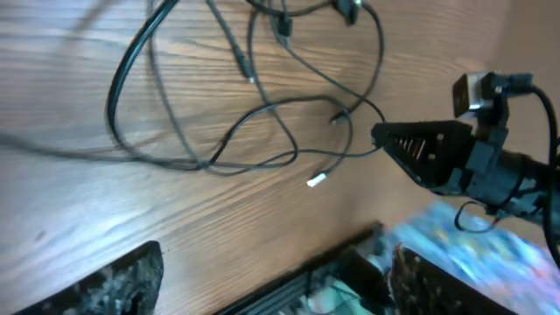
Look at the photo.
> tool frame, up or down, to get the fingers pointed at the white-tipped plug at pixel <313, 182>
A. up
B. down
B. down
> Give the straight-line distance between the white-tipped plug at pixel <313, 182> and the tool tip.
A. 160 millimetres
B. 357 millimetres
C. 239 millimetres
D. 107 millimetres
B. 357 millimetres
